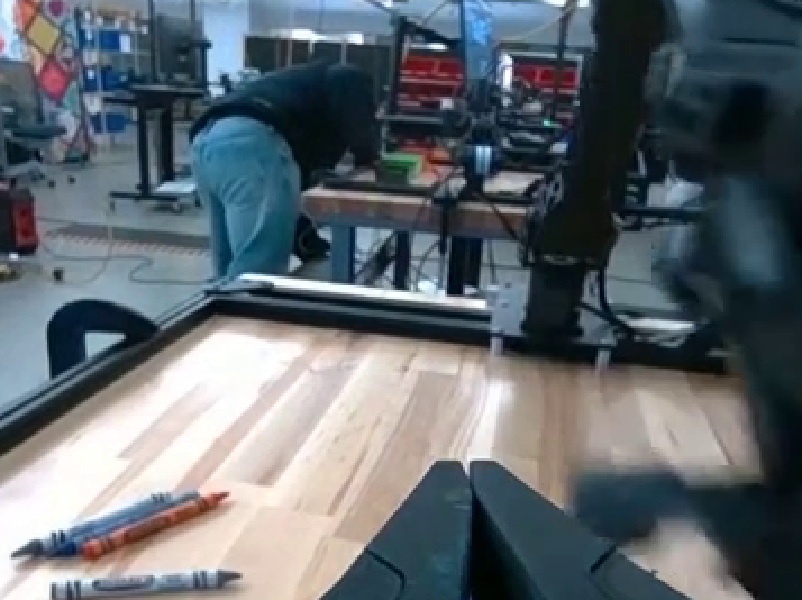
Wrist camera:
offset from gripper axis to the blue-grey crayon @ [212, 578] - left by 111 millimetres, then down by 173 millimetres
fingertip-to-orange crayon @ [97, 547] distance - 343 millimetres
